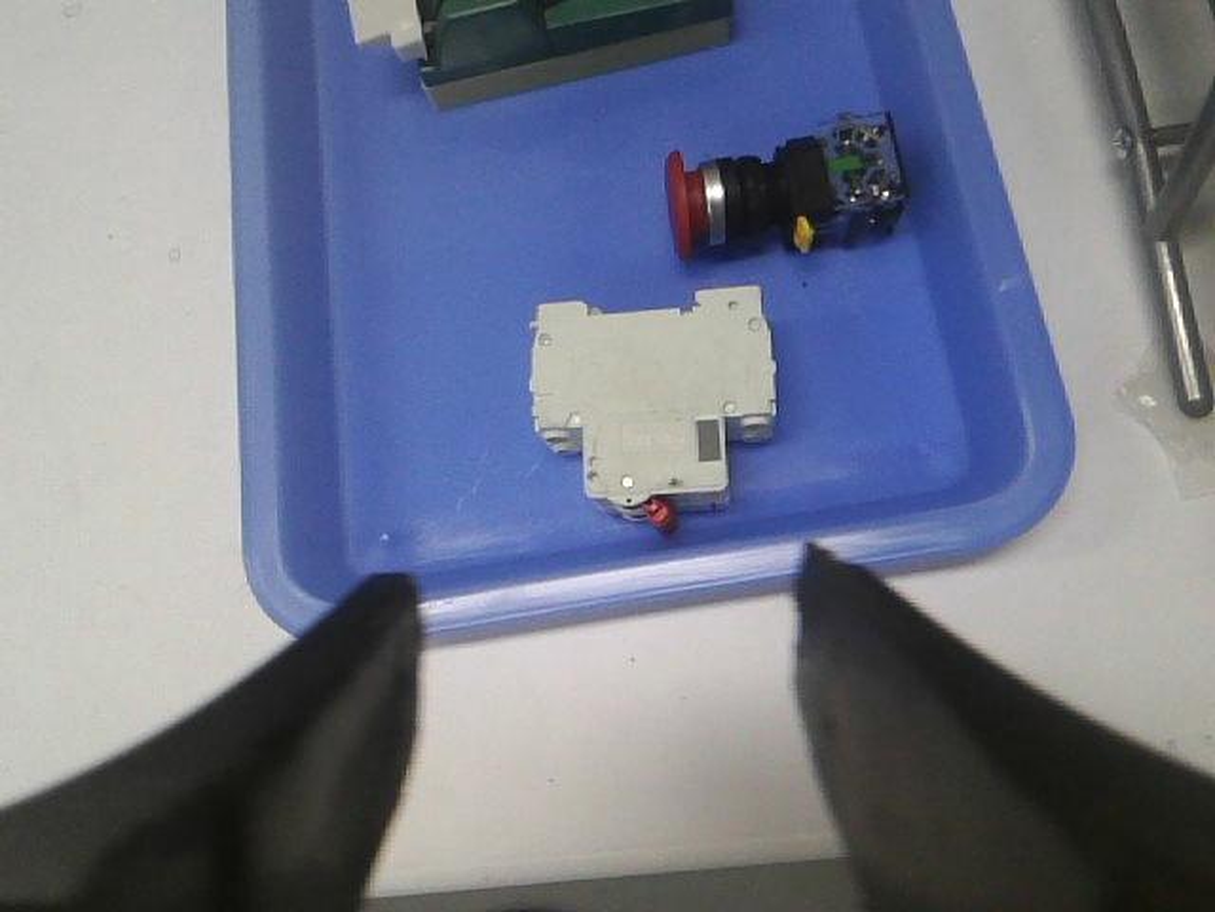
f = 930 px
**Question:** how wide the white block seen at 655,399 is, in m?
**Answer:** Just about 0.075m.

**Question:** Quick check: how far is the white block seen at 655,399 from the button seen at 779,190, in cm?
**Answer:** Close to 8.5cm.

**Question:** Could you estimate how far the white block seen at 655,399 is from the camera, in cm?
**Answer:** The camera is 28.9cm from the white block seen at 655,399.

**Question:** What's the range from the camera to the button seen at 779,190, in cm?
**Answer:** I'd say 31.2cm.

